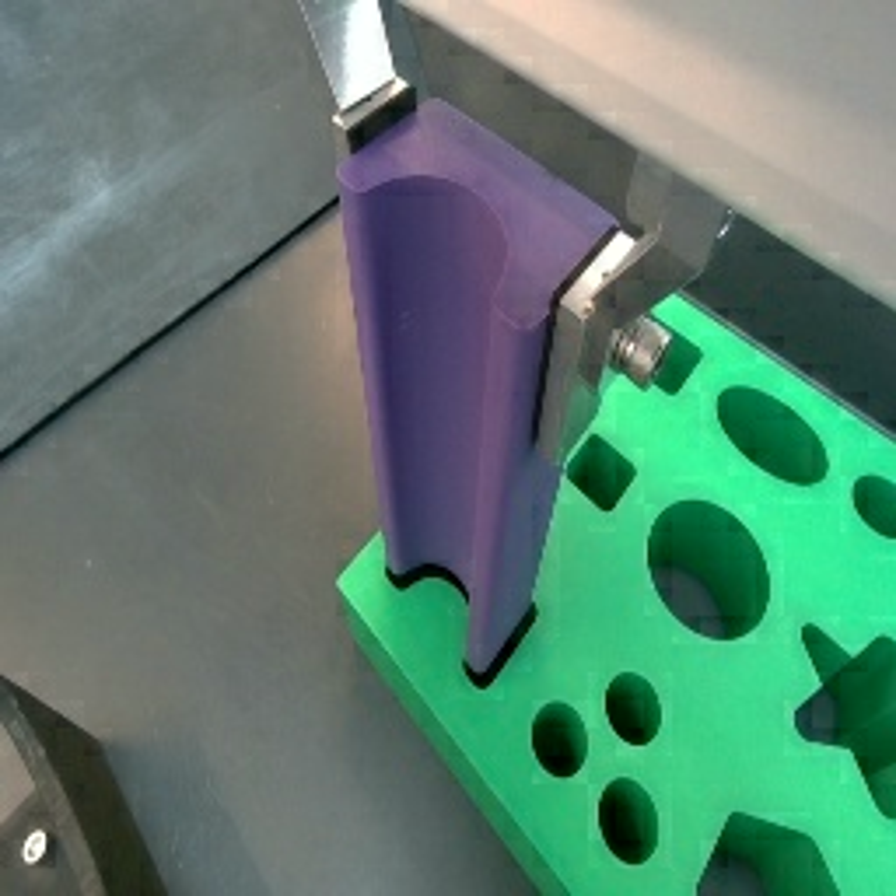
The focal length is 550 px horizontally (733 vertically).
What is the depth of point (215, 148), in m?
0.406
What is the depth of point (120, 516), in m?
0.322
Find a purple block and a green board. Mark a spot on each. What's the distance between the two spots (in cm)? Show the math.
Purple block: pixel (460, 243), depth ≈ 13.0 cm
Green board: pixel (701, 694), depth ≈ 21.6 cm
Offset across the image ≈ 14.9 cm
Depth offset = 21.6 - 13.0 = 8.6 cm
Distance = √(offset across the image² + depth offset²) = √(14.9² + 8.6²) = 17.2 cm
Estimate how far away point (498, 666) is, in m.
0.225
